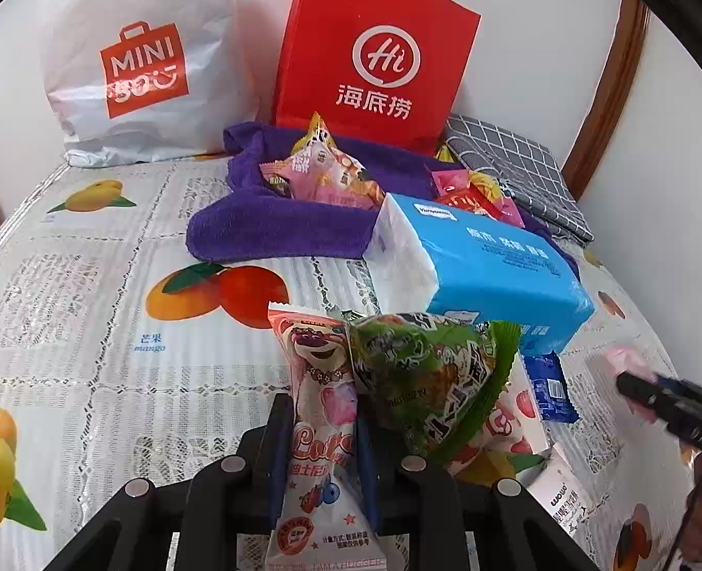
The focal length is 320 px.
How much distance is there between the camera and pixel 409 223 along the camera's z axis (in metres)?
0.168

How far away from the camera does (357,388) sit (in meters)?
0.105

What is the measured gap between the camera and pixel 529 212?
40.4 centimetres

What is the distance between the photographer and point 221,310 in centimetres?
16.0

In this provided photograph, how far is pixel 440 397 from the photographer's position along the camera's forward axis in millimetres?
102

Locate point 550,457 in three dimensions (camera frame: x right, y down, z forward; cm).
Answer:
(11.4, 8.9, 13.1)

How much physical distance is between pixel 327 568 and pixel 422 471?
4.1 centimetres

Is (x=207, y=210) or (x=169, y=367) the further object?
(x=207, y=210)

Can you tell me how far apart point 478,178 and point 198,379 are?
12.93 inches

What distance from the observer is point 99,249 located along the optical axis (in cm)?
16.6

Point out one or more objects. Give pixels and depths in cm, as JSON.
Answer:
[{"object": "Lotso bear snack packet", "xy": [319, 429], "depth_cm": 9.4}]

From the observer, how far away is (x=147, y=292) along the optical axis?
153 millimetres

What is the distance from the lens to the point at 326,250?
0.216 meters

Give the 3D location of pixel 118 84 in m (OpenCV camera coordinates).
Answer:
(-0.225, -0.218, 0.210)

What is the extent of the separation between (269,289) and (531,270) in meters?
0.158

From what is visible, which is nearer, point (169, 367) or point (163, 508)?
point (163, 508)

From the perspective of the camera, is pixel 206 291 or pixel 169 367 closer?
pixel 169 367

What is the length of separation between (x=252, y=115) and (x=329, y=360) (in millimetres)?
341
